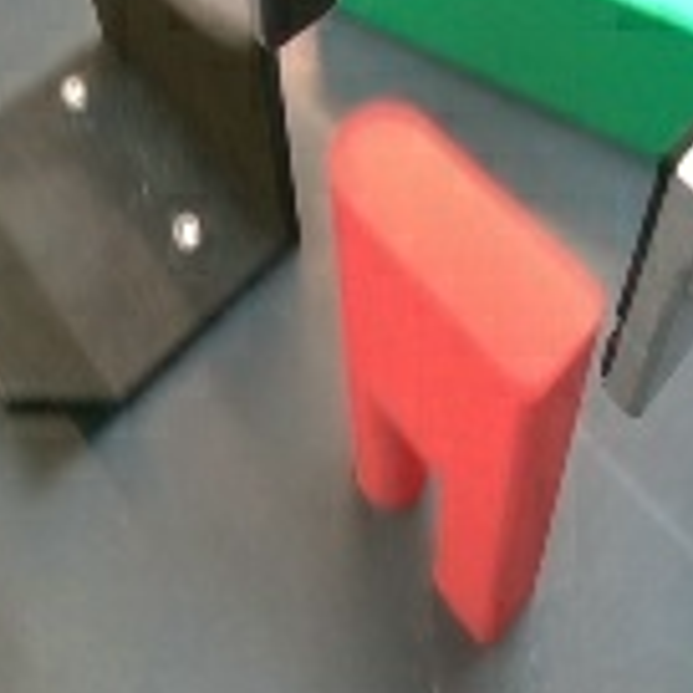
- Which one is less deep in the scene, pixel (420, 420) or pixel (292, 364)?
- pixel (420, 420)
- So how far is pixel (517, 308) from pixel (292, 364)?
- 0.130 meters
- Where along the depth axis is pixel (547, 639), counting from the camera?
- 0.223 meters
- What's the camera-distance offset of pixel (568, 619) beyond pixel (517, 308)?
- 0.076 meters
